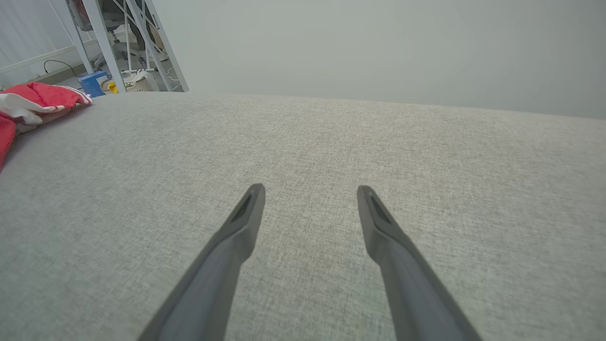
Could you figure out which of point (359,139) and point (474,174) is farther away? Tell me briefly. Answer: Farther: point (359,139)
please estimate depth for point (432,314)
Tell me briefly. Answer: The camera is 5.6 centimetres from point (432,314).
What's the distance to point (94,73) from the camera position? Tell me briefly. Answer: Approximately 127.3 centimetres.
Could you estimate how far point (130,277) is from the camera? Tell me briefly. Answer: I'd estimate 11.7 centimetres.
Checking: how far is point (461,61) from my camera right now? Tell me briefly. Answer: 35.7 centimetres.
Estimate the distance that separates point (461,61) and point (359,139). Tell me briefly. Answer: It comes to 30.0 centimetres.
